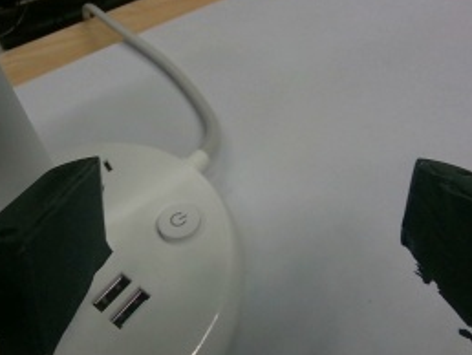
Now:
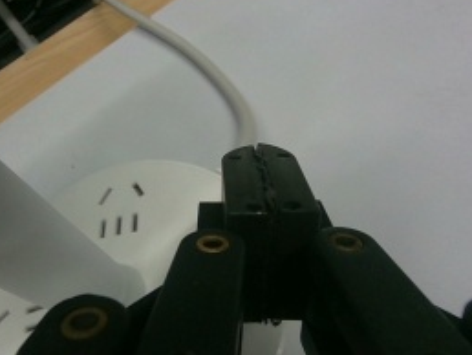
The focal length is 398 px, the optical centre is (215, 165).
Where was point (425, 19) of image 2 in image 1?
[375, 70]
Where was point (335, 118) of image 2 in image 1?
[292, 137]
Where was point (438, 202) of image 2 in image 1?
[371, 213]
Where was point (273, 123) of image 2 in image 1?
[237, 135]
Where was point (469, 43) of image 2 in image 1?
[408, 93]
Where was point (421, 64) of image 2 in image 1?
[368, 104]
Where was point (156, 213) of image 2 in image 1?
[122, 186]
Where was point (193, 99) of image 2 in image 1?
[166, 107]
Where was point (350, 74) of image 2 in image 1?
[308, 104]
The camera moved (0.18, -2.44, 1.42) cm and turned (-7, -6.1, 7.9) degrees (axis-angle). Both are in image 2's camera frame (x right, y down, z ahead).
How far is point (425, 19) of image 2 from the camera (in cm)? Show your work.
In image 1: (375, 70)
Lens distortion: small
Without the rotation = (375, 70) rotated by (7, 6.1, -7.9) degrees = (415, -16)
Disparity in y = -16 − 19 = -35 px
Pixels from centre = -16 − 165 = -181 px
Depth = (focal length × move down − pixels from centre × move ahead) ÷ disparity = (398 × (-2.44) − (-181) × 1.42) ÷ (-35) = (-971.12 − (-257.02)) ÷ (-35) = -714.1 ÷ (-35) = 20.4 cm
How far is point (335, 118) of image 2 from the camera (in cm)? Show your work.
In image 1: (292, 137)
Lens distortion: small
Without the rotation = (292, 137) rotated by (7, 6.1, -7.9) degrees = (331, 72)
Disparity in y = 72 − 118 = -46 px
Pixels from centre = 72 − 165 = -93 px
Depth = (focal length × move down − pixels from centre × move ahead) ÷ disparity = (398 × (-2.44) − (-93) × 1.42) ÷ (-46) = (-971.12 − (-132.06)) ÷ (-46) = -839.06 ÷ (-46) = 18.2 cm
